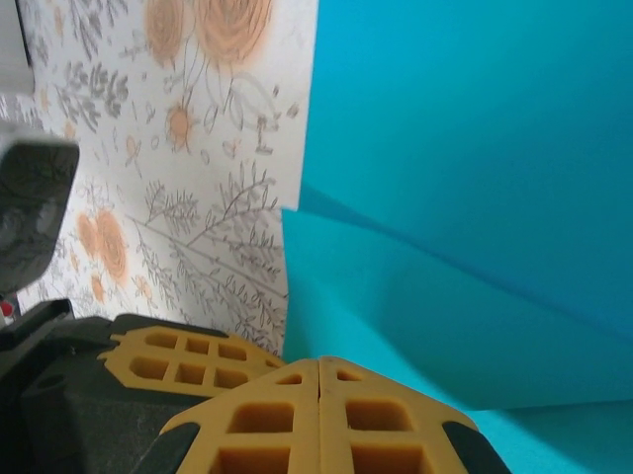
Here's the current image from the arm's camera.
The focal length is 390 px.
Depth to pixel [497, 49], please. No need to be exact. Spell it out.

Seven centimetres.

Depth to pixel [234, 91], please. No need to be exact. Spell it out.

Thirteen centimetres.

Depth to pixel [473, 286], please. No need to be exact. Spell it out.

Nine centimetres.

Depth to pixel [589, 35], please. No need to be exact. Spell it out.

Six centimetres.

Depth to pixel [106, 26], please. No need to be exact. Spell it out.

Eighteen centimetres.

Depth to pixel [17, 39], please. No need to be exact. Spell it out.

Twenty-six centimetres.

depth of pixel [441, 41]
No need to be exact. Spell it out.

Eight centimetres.

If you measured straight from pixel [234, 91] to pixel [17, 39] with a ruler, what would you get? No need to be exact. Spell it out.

Twenty-four centimetres.

